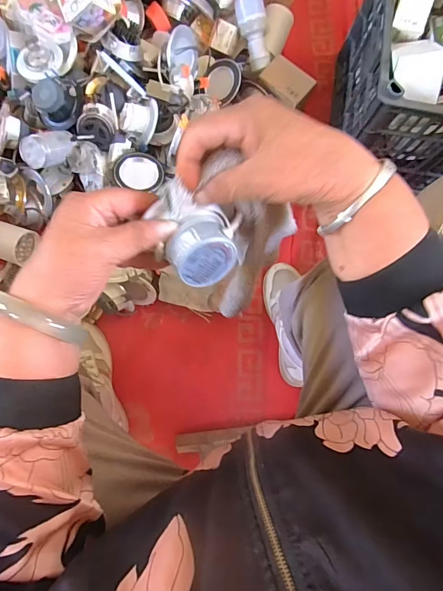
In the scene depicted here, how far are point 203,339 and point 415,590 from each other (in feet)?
2.131

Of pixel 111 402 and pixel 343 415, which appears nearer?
pixel 343 415

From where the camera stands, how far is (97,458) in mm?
355

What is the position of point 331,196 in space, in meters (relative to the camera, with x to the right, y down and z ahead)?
(0.071, -0.064, 0.251)

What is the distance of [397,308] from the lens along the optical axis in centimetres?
27.2

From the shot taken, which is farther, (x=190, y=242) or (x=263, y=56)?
(x=263, y=56)

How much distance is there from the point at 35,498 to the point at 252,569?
0.144 m

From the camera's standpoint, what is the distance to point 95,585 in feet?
0.735

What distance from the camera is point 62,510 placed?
260 millimetres

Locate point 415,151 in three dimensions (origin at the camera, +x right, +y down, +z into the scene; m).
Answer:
(0.373, -0.278, 0.755)

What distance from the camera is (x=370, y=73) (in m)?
0.713

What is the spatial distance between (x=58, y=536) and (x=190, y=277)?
201 millimetres

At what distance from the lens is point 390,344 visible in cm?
28.7

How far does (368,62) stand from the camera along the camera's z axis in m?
0.742

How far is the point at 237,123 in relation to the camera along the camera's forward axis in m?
0.244

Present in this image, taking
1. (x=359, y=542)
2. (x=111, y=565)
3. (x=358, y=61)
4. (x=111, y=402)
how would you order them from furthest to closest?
(x=358, y=61) → (x=111, y=402) → (x=111, y=565) → (x=359, y=542)

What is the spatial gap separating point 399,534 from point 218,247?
0.645 feet

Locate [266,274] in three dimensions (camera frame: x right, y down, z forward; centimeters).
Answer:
(9.5, -4.5, 82.9)

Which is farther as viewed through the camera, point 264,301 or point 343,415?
point 264,301

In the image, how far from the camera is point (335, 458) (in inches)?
10.06

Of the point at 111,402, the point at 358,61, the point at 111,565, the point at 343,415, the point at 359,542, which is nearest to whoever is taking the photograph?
the point at 359,542

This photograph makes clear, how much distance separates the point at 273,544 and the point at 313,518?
2.6 cm

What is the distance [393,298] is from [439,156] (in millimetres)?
631
